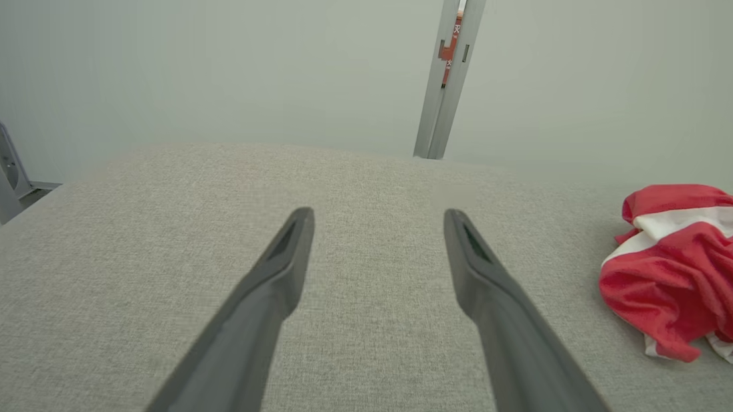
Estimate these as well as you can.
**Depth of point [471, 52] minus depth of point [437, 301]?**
43.6 centimeters

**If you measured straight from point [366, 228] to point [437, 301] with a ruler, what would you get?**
9.5 centimeters

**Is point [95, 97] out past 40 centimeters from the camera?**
yes

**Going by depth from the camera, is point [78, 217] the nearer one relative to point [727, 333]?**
no

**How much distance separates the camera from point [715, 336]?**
23.2 centimeters

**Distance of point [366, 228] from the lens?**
30.6 centimeters

